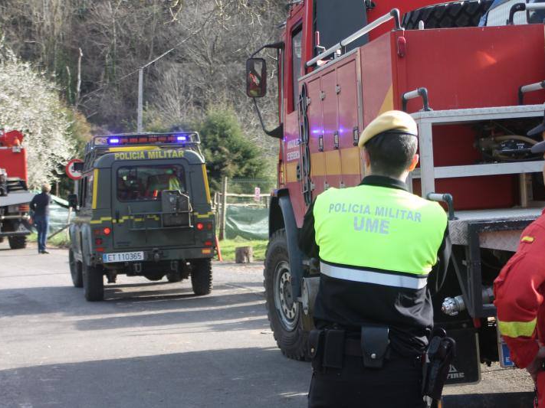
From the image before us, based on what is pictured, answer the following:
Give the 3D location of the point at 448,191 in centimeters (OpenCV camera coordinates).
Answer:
(112, -8, 542)

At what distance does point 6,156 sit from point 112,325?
17580 millimetres

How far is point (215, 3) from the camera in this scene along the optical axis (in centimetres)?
1229

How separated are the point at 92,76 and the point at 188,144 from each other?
42376mm

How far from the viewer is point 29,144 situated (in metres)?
36.2

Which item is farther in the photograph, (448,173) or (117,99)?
(117,99)

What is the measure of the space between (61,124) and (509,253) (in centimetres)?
3531

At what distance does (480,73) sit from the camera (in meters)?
5.42

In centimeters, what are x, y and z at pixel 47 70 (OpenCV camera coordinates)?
(-1287, -768, 4906)

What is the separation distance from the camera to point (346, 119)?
612 centimetres

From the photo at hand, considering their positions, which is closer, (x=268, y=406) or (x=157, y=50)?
(x=268, y=406)

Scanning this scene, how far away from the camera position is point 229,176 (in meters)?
32.1

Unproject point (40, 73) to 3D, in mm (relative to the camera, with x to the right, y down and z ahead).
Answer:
(-11821, -6671, 43589)

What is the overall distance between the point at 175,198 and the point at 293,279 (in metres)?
5.81

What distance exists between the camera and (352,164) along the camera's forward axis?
6.03 m

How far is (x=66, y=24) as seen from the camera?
51.7 metres

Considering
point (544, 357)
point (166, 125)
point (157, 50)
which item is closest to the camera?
point (544, 357)

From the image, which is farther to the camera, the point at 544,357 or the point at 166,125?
the point at 166,125

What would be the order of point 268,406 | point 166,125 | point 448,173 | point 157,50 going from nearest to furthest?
point 448,173 < point 268,406 < point 166,125 < point 157,50

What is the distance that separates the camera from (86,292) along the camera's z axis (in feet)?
41.5

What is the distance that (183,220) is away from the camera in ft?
41.1

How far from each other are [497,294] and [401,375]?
454 millimetres

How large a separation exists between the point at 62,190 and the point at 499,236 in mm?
37739
